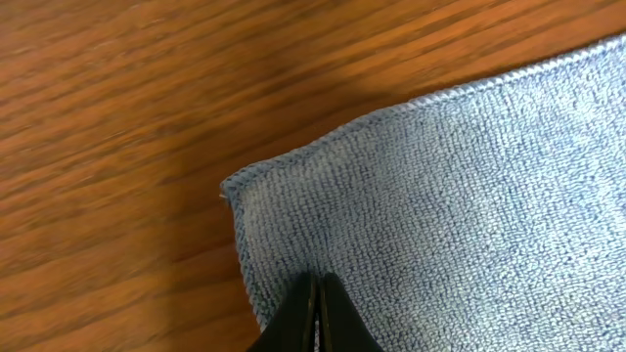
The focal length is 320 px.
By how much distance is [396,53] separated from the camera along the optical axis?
0.103 m

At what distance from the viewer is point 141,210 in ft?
0.328

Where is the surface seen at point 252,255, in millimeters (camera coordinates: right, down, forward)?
(-19, 24, 96)

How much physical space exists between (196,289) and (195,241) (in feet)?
0.050

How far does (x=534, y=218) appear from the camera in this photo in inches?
3.81

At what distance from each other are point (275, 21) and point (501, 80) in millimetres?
75

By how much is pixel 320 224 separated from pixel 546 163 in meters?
0.072

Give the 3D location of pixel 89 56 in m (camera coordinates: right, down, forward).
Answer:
(-0.074, -0.039, 0.103)

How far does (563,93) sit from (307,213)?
89 mm

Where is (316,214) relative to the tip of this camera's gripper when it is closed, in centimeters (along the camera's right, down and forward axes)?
(0.1, -2.2, 0.2)

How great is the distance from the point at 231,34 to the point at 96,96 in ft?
0.158

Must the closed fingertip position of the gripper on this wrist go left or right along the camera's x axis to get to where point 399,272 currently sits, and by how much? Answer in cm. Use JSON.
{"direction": "right", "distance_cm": 2.6}

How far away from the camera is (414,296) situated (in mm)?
96

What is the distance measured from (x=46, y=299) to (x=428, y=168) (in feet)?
0.413

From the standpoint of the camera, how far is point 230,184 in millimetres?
98

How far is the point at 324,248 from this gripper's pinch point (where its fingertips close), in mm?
12

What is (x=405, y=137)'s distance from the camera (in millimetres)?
98

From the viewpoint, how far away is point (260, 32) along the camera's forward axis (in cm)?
10.3

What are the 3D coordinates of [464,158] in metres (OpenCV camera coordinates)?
(0.046, -0.005, 0.097)

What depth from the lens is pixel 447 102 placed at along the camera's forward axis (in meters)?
0.099

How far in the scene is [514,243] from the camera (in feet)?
0.316
